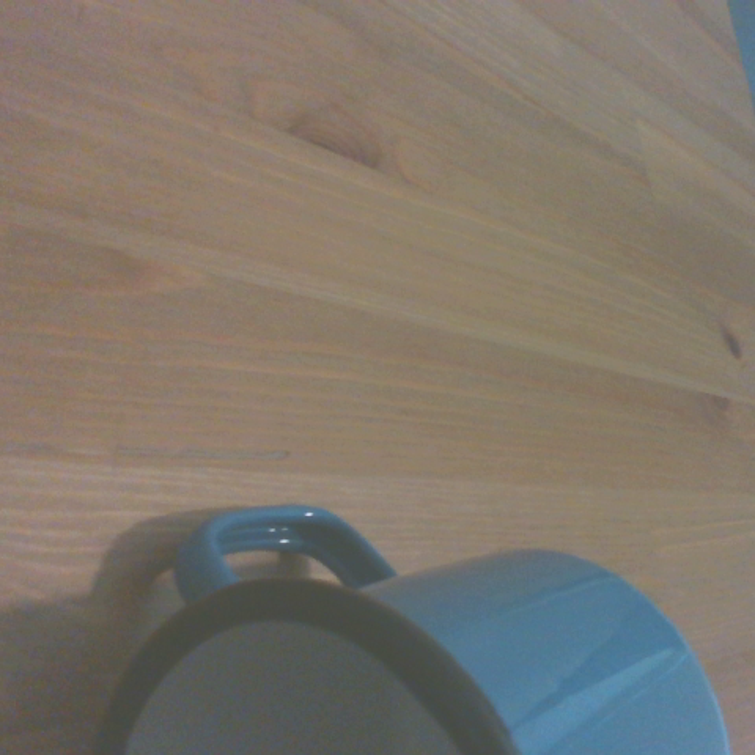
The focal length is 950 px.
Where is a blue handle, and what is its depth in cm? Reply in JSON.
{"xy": [316, 534], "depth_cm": 20.6}
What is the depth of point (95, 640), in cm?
17.2
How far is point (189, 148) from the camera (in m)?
0.22
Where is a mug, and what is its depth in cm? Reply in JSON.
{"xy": [522, 651], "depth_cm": 14.2}
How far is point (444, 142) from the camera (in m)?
0.31
